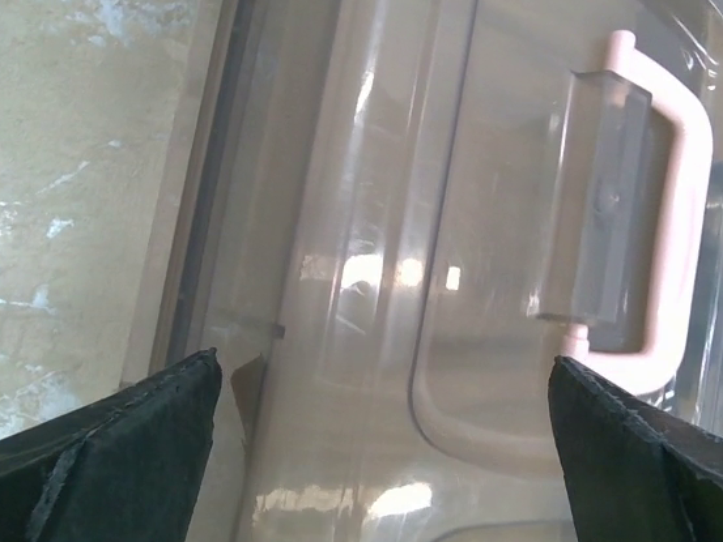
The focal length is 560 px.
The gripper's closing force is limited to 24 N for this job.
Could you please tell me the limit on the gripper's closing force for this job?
The closing force is limited to 24 N.
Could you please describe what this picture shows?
A close view of a clear plastic lid or container with a pale pink handle, resting near a worn, scuffed surface, with two dark gripper fingers at the bottom of the frame.
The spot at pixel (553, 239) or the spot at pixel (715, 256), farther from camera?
The spot at pixel (715, 256)
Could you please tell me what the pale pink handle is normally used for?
It is normally used for gripping and lifting or carrying the thing it is attached to.
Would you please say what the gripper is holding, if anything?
The gripper doesn't appear to be holding anything, as its two fingers are apart with nothing clearly gripped between them.
